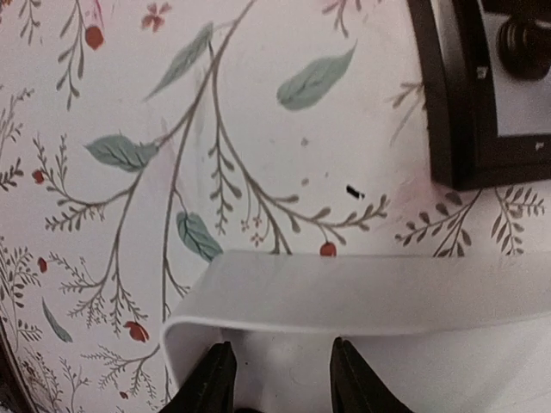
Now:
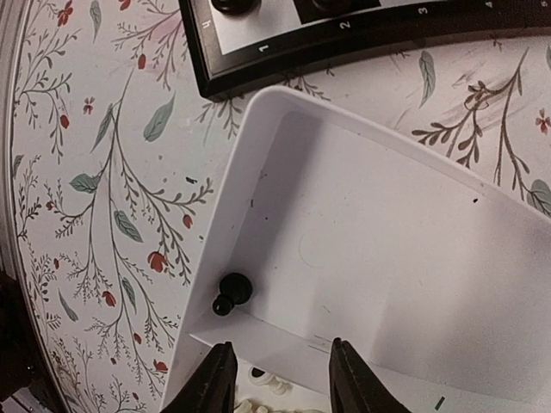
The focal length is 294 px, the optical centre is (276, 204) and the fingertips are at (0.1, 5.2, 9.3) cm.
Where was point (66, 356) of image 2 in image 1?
[45, 372]
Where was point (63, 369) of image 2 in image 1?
[37, 381]
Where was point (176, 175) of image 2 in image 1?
[328, 178]
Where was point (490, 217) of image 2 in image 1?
out of view
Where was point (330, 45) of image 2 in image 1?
out of view
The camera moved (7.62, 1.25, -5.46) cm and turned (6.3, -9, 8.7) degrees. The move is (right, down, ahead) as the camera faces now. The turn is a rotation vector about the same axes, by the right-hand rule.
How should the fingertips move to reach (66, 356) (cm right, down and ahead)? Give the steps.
In image 1: (45, 372)
Lens distortion: too large to triangulate
Estimated depth ~ 19.8 cm
Right of the camera ~ -19.4 cm
Down from the camera ~ 14.1 cm
From the fingertips = (right, down, depth) - fingertips = (-19.4, 14.1, 19.8) - (0.1, 5.2, 9.3) = (-19.5, 8.9, 10.5) cm
Between the fingers? no
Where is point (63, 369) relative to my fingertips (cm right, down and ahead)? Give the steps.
In image 1: (37, 381)
Lens distortion: too large to triangulate
Estimated depth ~ 20.7 cm
Right of the camera ~ -21.3 cm
Down from the camera ~ 16.5 cm
From the fingertips = (right, down, depth) - fingertips = (-21.3, 16.5, 20.7) - (0.1, 5.2, 9.3) = (-21.4, 11.3, 11.4) cm
Between the fingers? no
